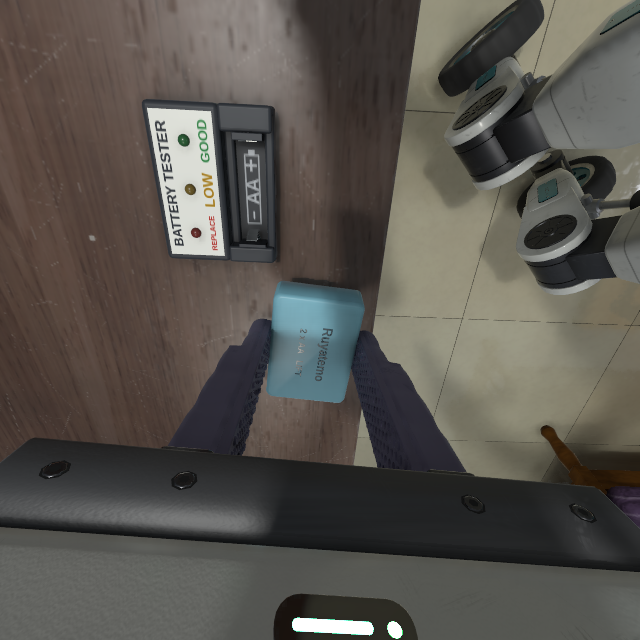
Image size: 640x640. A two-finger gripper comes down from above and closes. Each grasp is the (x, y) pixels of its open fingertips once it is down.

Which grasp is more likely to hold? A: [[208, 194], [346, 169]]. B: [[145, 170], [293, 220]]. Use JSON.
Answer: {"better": "B", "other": "finger_hits_object"}

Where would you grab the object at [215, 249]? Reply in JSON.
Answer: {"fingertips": [[144, 182], [295, 190]]}

